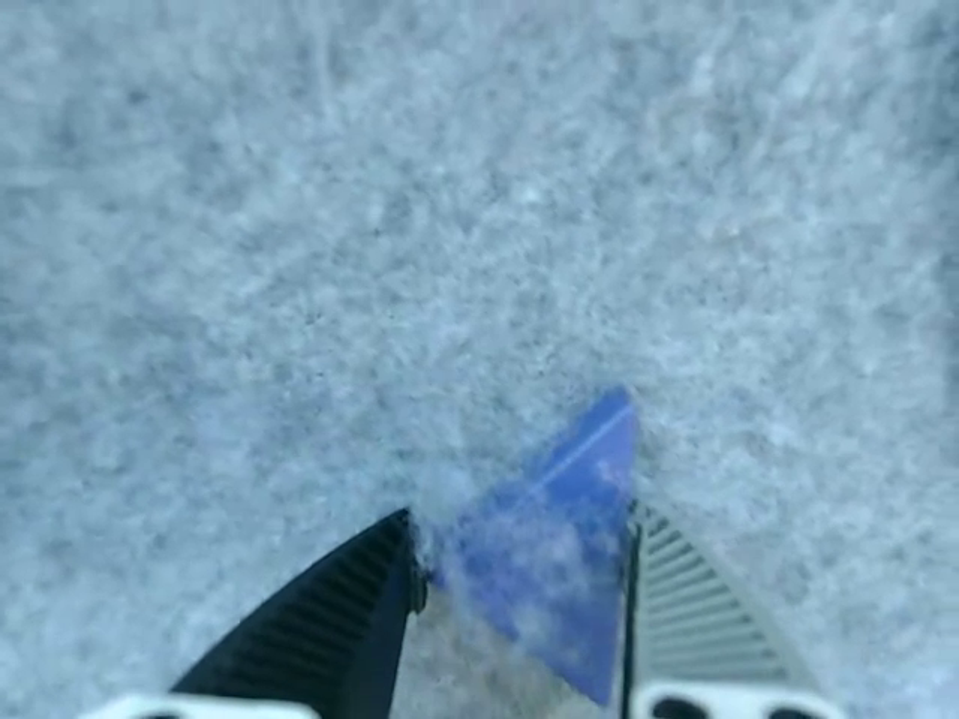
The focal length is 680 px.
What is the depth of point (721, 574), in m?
0.095
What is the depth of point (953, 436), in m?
0.121
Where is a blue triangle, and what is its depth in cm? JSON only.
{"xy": [531, 557], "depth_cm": 11.9}
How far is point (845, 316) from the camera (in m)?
0.108
